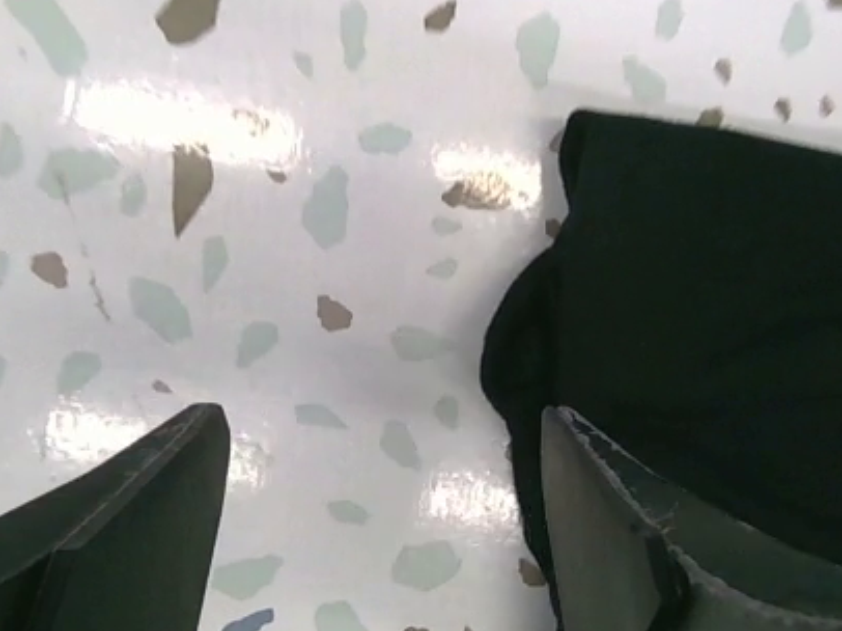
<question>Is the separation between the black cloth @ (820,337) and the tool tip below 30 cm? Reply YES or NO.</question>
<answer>YES</answer>
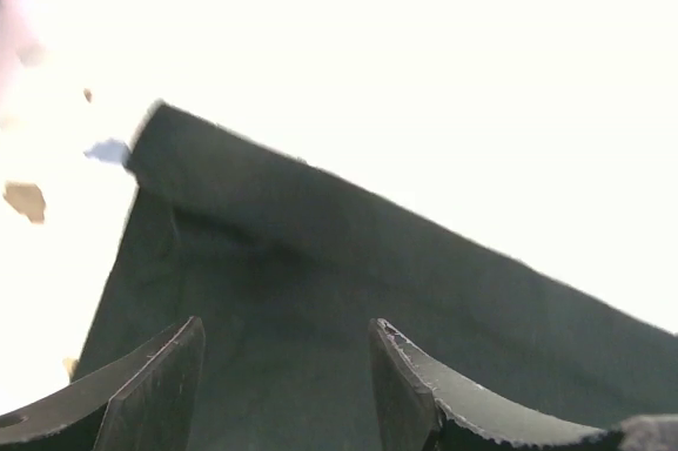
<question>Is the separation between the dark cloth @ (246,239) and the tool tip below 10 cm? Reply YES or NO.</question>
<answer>YES</answer>
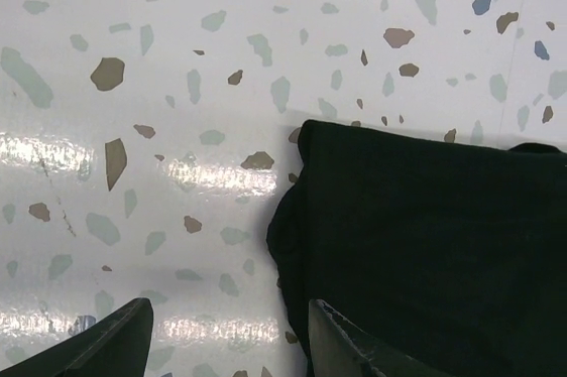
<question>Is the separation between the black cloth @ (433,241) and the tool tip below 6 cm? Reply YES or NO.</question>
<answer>NO</answer>
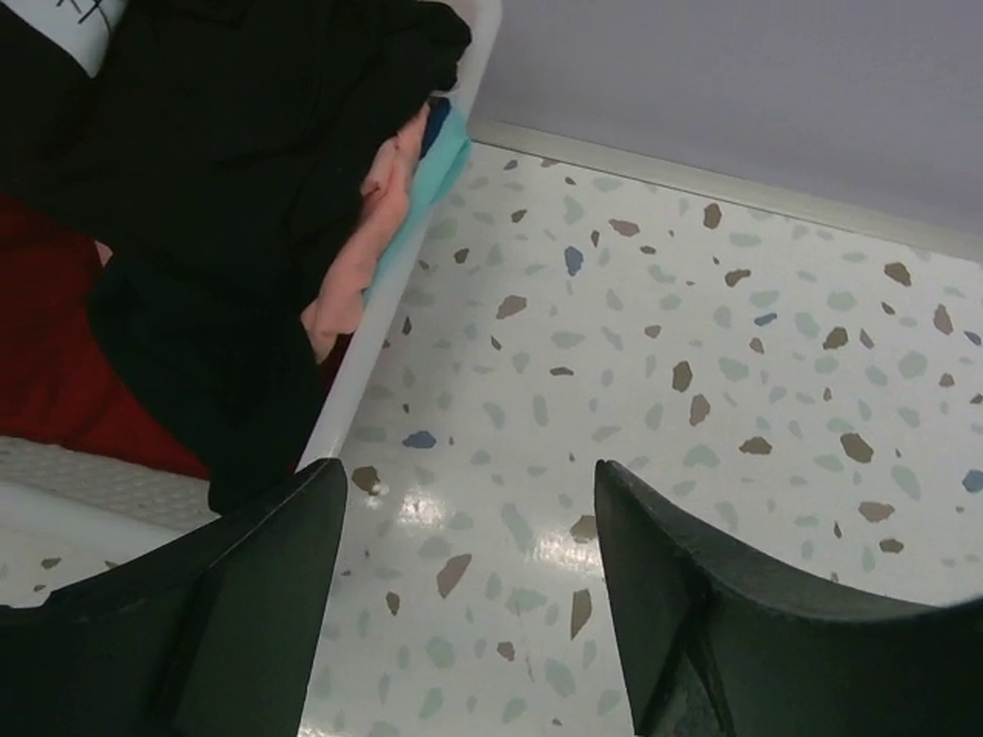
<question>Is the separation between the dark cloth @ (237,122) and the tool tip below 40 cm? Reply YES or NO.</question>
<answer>YES</answer>
